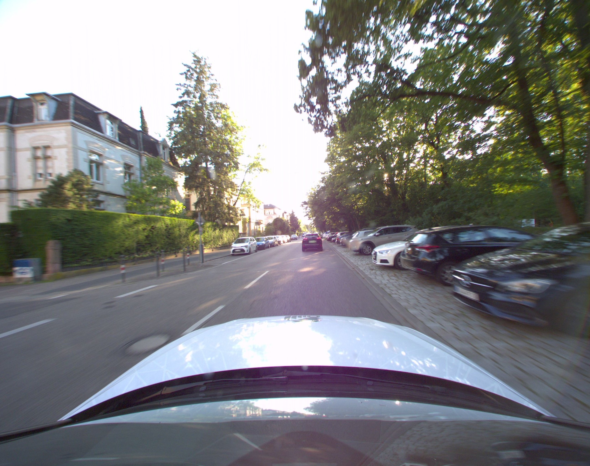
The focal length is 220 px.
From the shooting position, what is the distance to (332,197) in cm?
3711

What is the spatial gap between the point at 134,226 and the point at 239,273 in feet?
32.3

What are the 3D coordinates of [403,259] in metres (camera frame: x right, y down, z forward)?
(3.15, 0.82, 6.67)

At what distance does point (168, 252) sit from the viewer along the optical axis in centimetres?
1742

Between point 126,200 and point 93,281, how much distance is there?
1402 cm

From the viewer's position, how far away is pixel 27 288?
8.89 m

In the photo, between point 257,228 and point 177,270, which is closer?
point 177,270

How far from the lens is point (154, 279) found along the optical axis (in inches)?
358

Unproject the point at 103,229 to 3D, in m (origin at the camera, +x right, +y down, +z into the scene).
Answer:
(-10.71, -0.13, 12.11)

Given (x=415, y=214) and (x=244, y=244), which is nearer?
(x=244, y=244)

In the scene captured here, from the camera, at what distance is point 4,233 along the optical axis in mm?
9444

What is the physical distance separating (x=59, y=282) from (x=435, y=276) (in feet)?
48.2

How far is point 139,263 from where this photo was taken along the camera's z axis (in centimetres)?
1444

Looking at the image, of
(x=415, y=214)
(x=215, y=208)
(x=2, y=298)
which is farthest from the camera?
(x=215, y=208)

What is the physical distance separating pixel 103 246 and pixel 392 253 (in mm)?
14670

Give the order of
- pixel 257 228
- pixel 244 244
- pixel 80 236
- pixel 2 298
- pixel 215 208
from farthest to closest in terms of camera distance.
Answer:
pixel 257 228 > pixel 215 208 > pixel 244 244 > pixel 80 236 > pixel 2 298

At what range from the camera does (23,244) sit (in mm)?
9921

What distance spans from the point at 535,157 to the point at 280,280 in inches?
349

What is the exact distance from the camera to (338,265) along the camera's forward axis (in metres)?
10.3

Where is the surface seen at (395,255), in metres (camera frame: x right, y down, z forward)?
(3.47, 0.84, 7.99)

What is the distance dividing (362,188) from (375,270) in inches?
505

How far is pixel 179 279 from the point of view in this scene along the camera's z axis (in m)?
8.55

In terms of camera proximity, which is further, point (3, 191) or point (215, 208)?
point (215, 208)
